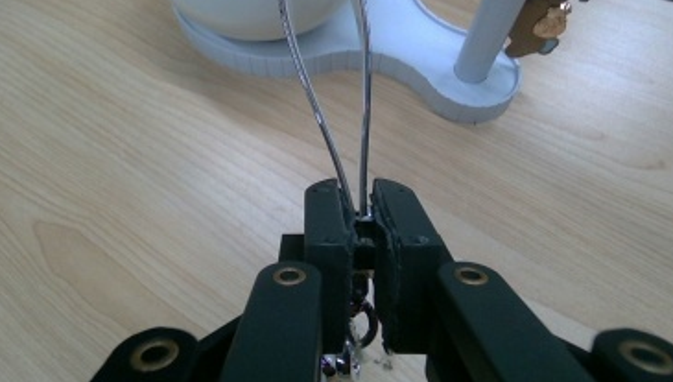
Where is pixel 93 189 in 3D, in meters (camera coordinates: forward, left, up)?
(0.216, 0.134, 0.001)

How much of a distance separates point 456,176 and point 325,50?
108 mm

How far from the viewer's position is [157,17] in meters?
0.274

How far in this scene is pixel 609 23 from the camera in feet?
0.910

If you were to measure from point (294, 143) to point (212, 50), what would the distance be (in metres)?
0.083

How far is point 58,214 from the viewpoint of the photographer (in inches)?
8.22

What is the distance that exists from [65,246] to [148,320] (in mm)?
62

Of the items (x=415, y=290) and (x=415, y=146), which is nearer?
(x=415, y=290)

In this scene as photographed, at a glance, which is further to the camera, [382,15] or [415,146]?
[382,15]

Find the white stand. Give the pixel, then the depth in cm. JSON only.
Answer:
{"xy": [413, 54], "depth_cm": 24.5}

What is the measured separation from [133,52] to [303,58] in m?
0.116

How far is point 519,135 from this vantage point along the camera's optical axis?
0.236 meters

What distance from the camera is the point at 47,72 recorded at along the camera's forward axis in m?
0.251

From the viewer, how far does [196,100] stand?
0.243 m

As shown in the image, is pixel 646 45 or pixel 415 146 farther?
pixel 646 45

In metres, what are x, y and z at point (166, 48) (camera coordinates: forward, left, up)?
(0.262, 0.113, 0.094)

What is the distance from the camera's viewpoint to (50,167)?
221 mm

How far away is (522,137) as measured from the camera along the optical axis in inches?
9.27
